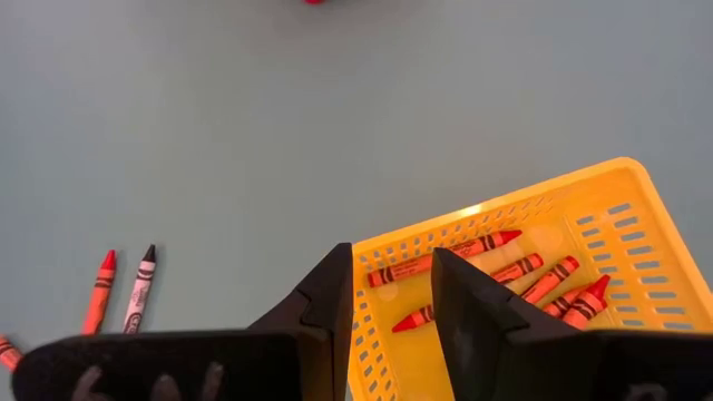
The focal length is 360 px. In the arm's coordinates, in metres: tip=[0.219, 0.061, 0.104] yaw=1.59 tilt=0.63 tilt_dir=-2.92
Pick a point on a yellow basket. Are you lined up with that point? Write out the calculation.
Yellow basket: at (624, 195)
Spot straight below the gripper: (406, 280)
Error right in the picture: about 0.104 m
Error up in the picture: about 0.036 m
Picture right, in the arm's axes = (cos(yaw), sin(yaw)) = (cos(1.59), sin(1.59)) = (-0.019, 1.000)
Picture up, in the arm's axes = (-sin(yaw), cos(yaw)) = (-1.000, -0.019)
Move = error right * picture right + error up * picture up = 0.104 * (-0.019, 1.000) + 0.036 * (-1.000, -0.019) = (-0.038, 0.103) m
Goal = tip + move = (0.219, 0.061) + (-0.038, 0.103) = (0.181, 0.164) m
Distance to move = sqrt((-0.038)^2 + 0.103^2) = 0.110 m
Lined up (within 0.02 m)? 0.110 >= 0.02, so no
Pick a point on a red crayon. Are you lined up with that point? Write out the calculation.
Red crayon: at (100, 292)
Spot straight below the gripper: (406, 280)
Error right in the picture: about -0.187 m
Error up in the picture: about -0.007 m
Picture right, in the arm's axes = (cos(yaw), sin(yaw)) = (cos(1.59), sin(1.59)) = (-0.019, 1.000)
Picture up, in the arm's axes = (-sin(yaw), cos(yaw)) = (-1.000, -0.019)
Move = error right * picture right + error up * picture up = -0.187 * (-0.019, 1.000) + (-0.007) * (-1.000, -0.019) = (0.011, -0.187) m
Goal = tip + move = (0.219, 0.061) + (0.011, -0.187) = (0.230, -0.126) m
Distance to move = sqrt(0.011^2 + (-0.187)^2) = 0.187 m
Lined up (within 0.02 m)? 0.187 >= 0.02, so no
